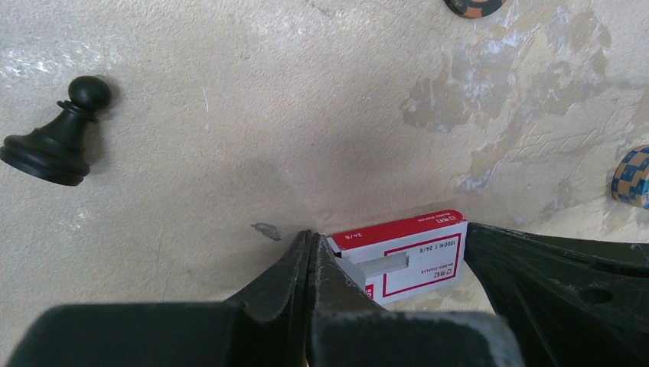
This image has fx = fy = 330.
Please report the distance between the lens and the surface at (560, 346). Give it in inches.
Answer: 4.1 inches
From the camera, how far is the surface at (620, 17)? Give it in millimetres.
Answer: 168 millimetres
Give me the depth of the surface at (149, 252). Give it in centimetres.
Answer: 12.9 centimetres
